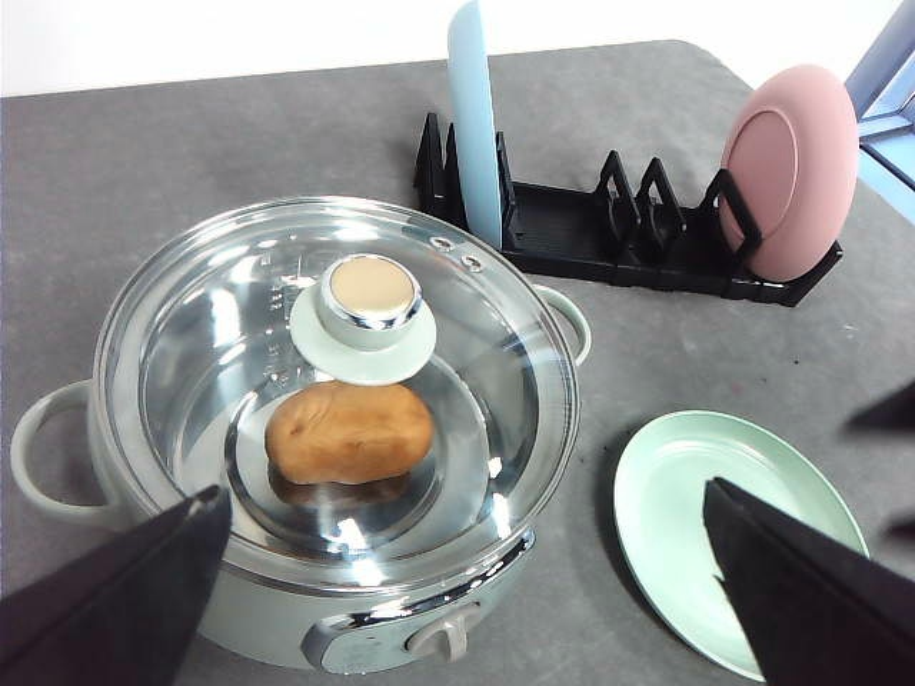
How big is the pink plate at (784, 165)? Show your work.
Actual size ≈ 17.6 cm
Edges: (773, 76), (817, 260)
Size in the image = √((817 − 773)² + (260 − 76)²) = 189 px
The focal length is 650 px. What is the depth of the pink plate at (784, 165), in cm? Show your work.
Depth = focal length × actual size ÷ size in the image = 650 × 17.6 ÷ 189 = 60.5 cm
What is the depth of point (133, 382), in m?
0.31
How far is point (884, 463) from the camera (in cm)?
58.3
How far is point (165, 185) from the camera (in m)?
0.57
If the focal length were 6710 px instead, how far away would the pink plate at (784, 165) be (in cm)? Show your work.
Depth = focal length × actual size ÷ size in the image = 6710 × 17.6 ÷ 189 = 624.8 cm
